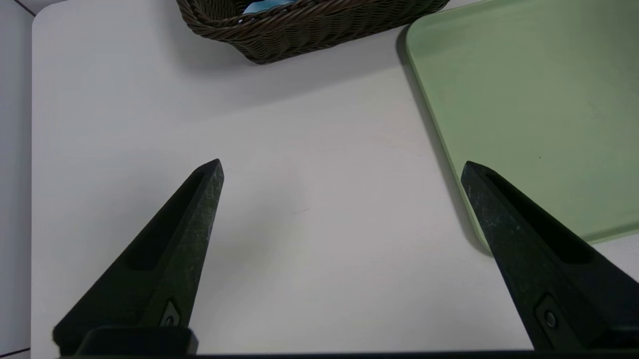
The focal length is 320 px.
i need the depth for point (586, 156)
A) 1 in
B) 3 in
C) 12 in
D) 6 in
C

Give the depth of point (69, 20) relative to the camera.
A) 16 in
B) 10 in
A

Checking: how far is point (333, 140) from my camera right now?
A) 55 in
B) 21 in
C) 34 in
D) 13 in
D

